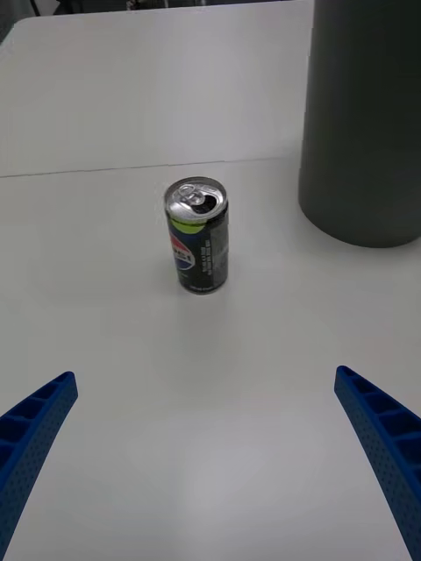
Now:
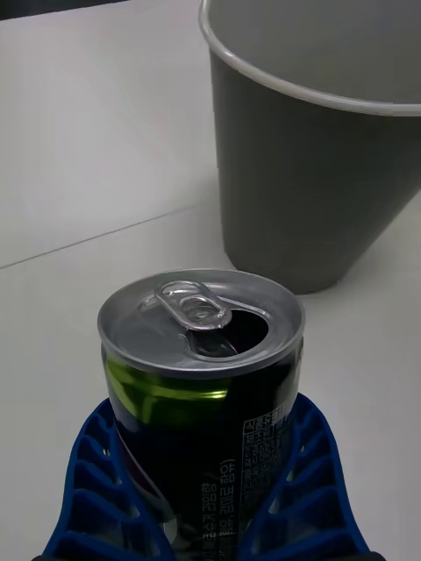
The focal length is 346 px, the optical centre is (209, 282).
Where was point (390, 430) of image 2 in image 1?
[407, 377]
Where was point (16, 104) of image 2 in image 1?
[162, 64]
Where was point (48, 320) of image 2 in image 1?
[132, 209]
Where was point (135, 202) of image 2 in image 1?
[231, 146]
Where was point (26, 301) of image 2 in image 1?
[121, 193]
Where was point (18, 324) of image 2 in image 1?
[110, 207]
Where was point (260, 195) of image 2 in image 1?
[332, 113]
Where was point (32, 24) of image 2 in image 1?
[194, 13]
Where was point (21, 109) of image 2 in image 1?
[165, 68]
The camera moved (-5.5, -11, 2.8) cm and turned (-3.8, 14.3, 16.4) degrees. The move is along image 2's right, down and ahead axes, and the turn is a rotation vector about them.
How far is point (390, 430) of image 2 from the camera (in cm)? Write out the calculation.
Match in image 1: (407, 377)
Lens distortion: small
Without the rotation = (407, 377) rotated by (3.8, -14.3, -16.4) degrees = (317, 303)
Shift in y = 303 - 430 = -127 px
Pixels from centre = 303 - 282 = 21 px
Depth = (focal length · move down - pixels from centre · move ahead) / shift = (346 · (-11) - 21 · 2.8) / (-127) = (-3806 - 58.8) / (-127) = -3864.8 / (-127) = 30.4 cm
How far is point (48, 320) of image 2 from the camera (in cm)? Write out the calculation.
Match in image 1: (132, 209)
Lens distortion: small
Without the rotation = (132, 209) rotated by (3.8, -14.3, -16.4) degrees = (9, 217)
Shift in y = 217 - 320 = -103 px
Pixels from centre = 217 - 282 = -65 px
Depth = (focal length · move down - pixels from centre · move ahead) / shift = (346 · (-11) - (-65) · 2.8) / (-103) = (-3806 - (-182)) / (-103) = -3624 / (-103) = 35.2 cm
